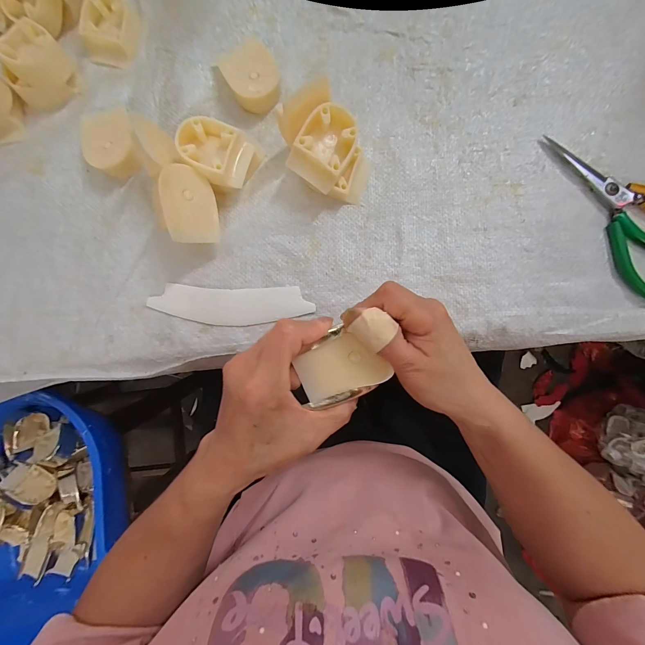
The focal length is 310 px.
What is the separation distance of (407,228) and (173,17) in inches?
12.16

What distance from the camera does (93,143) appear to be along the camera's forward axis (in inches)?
11.38

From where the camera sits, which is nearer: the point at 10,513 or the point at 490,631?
the point at 490,631

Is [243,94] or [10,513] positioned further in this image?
[10,513]

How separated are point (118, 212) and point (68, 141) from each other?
0.089m

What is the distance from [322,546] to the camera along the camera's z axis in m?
0.219

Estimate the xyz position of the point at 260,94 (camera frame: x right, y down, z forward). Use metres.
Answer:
(-0.059, -0.219, 0.293)

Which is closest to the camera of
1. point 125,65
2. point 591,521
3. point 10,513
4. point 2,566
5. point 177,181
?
point 591,521

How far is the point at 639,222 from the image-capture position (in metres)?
0.281

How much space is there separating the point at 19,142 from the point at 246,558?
0.443 meters

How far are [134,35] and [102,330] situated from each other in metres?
0.299

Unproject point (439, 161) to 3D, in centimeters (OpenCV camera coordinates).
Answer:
(11.3, -15.5, 29.4)

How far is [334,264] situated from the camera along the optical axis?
29.4cm

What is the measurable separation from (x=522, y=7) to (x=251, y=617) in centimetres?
54.6

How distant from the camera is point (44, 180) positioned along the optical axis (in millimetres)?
306

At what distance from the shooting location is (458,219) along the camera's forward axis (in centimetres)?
29.1

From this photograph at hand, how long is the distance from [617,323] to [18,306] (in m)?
0.575

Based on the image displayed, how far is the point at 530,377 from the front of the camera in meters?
0.955

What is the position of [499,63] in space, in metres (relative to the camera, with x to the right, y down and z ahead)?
(0.173, -0.253, 0.299)

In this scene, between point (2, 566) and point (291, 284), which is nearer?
point (291, 284)

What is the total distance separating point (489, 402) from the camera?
0.204 meters

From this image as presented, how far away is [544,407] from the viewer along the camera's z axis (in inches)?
38.00

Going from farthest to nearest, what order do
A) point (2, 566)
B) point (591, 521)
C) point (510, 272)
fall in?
point (2, 566)
point (510, 272)
point (591, 521)
